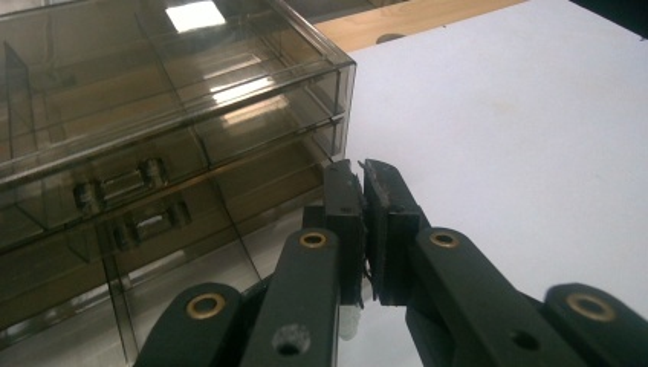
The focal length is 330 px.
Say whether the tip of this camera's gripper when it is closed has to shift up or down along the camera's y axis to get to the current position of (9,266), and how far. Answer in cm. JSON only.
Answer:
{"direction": "down", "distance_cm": 2.8}

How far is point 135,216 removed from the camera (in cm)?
15.8

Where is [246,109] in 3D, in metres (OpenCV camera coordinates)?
(-0.035, -0.034, 0.151)

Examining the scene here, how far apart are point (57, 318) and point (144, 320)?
48mm

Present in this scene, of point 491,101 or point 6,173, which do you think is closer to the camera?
point 6,173

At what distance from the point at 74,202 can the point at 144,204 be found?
0.088 feet

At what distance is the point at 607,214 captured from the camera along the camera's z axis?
0.240 m

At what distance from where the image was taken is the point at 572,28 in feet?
1.335

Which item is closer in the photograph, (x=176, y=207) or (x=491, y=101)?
(x=176, y=207)

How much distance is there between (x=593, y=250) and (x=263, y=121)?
23.2cm

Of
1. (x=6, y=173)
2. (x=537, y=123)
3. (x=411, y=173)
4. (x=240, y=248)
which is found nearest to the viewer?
(x=6, y=173)

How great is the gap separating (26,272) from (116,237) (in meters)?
0.040

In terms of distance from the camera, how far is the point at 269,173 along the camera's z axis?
0.191 metres

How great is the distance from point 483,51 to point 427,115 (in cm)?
13.9

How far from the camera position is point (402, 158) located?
0.868 ft

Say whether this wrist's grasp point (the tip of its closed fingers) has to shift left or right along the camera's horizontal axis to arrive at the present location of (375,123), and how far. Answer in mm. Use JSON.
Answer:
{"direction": "right", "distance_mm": 35}

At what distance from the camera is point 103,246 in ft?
0.527

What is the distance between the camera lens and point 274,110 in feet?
0.528

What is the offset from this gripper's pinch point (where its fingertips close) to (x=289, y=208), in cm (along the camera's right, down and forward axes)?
(-3.4, 1.0, 11.7)

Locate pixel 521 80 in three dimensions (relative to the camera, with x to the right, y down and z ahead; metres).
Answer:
(0.201, -0.105, 0.335)

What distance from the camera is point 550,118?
30.1cm

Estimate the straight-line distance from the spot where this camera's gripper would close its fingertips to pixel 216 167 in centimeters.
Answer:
8.3

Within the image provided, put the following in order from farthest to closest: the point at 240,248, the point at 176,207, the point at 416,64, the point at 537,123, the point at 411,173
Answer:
the point at 416,64 → the point at 537,123 → the point at 411,173 → the point at 240,248 → the point at 176,207

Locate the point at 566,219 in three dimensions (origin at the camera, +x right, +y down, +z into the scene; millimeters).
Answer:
(173, 26, 236)

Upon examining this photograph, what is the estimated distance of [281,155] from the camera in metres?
0.186

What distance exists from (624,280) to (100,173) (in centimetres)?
29.9
